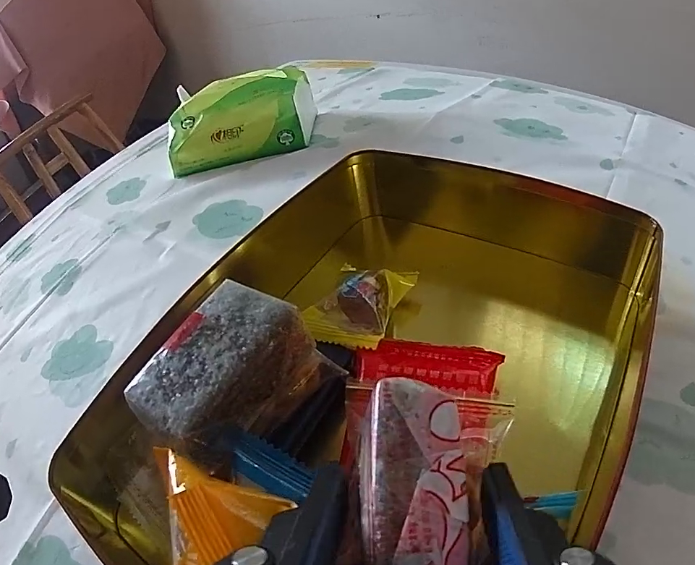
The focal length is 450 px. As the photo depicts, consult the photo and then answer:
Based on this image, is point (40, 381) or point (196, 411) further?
point (40, 381)

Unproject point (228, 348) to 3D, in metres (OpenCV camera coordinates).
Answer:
(-0.038, 0.020, 0.139)

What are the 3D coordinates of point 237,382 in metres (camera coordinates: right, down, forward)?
(-0.035, 0.030, 0.134)

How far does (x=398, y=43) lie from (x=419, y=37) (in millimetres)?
81

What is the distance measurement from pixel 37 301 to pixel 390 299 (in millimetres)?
307

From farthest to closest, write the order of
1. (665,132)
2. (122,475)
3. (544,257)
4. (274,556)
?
(665,132), (544,257), (122,475), (274,556)

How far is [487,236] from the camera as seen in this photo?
0.24 meters

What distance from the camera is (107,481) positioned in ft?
0.51

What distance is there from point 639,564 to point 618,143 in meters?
0.35

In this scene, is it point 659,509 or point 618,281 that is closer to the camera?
point 659,509

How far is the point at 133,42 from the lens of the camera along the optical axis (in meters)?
1.78

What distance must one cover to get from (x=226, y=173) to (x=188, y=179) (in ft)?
0.14

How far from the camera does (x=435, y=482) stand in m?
0.09

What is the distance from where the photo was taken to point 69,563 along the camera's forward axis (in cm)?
14.9

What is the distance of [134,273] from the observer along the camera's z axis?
0.992ft

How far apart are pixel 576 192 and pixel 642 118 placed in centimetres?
30.6

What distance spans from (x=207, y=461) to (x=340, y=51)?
1515mm

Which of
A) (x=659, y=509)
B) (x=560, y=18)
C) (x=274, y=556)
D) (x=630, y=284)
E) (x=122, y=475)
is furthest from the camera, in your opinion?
(x=560, y=18)

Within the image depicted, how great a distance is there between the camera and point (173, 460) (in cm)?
12.4

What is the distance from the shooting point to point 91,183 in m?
0.48

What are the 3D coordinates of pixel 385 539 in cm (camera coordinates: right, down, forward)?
(0.7, 5.5, 8.3)

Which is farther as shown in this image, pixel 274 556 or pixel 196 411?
pixel 196 411

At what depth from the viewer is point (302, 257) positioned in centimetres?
24.5
